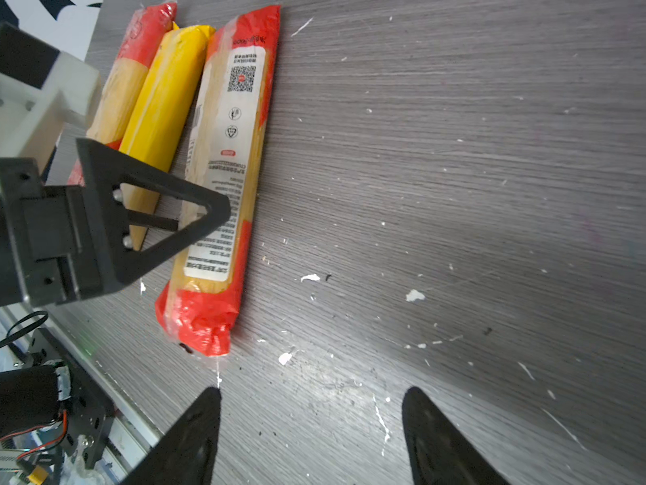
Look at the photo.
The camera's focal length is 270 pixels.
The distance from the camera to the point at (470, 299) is 160 mm.
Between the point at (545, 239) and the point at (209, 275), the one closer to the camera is the point at (545, 239).
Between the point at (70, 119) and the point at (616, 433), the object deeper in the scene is the point at (70, 119).
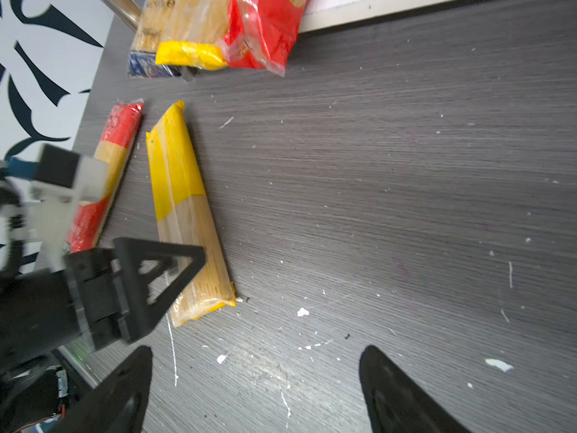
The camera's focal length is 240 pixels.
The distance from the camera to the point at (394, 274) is 209 mm.
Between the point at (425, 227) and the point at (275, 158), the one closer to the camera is the point at (425, 227).
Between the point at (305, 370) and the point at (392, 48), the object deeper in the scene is the point at (392, 48).
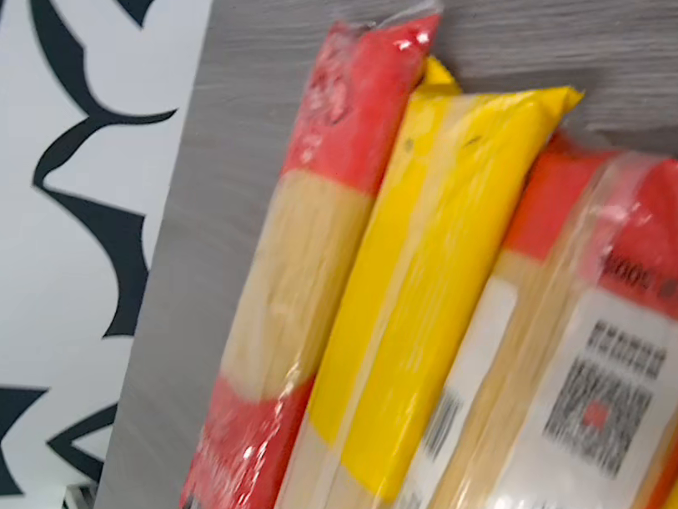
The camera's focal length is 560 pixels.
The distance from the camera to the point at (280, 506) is 251 mm.
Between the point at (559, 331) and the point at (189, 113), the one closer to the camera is the point at (559, 331).
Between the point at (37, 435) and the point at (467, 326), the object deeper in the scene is the point at (37, 435).
